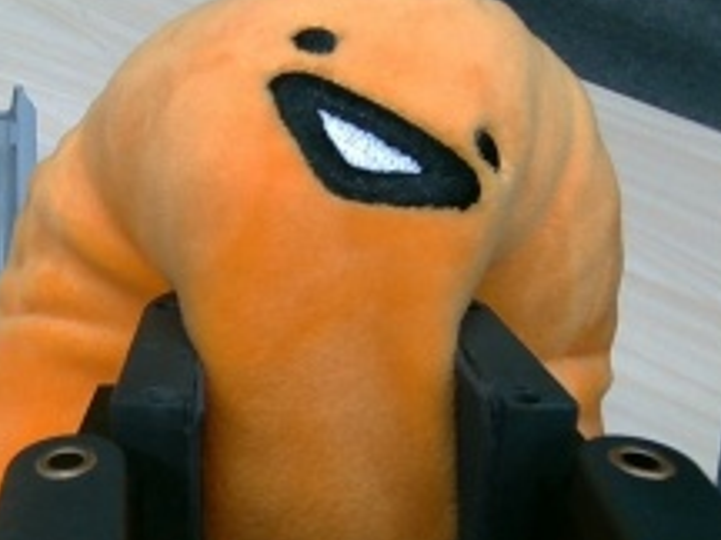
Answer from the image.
Query: So how far away from us is the spot at (245, 491) in this picture? Use inches. Digits only.
Result: 3.1
Query: How far away does the spot at (672, 251) sit from the point where this was shot? Use inches. Digits only.
Result: 16.0
Query: What is the Euclidean distance between the spot at (245, 491) and the spot at (662, 535)? Use inches. Digits only.
Result: 1.6
Query: What's the range from the camera to the spot at (292, 278)? Use inches. Digits only.
Result: 3.1
Query: how far away is the spot at (141, 131) from the camera in this shot
Use inches. Digits only.
Result: 3.4
Query: I want to know how far the spot at (662, 535) is from the camera. Use inches. Digits only.
Result: 2.5
Query: What is the distance between the spot at (432, 378) and the spot at (632, 495), measured point to point? Use inches. Digits only.
Result: 0.9
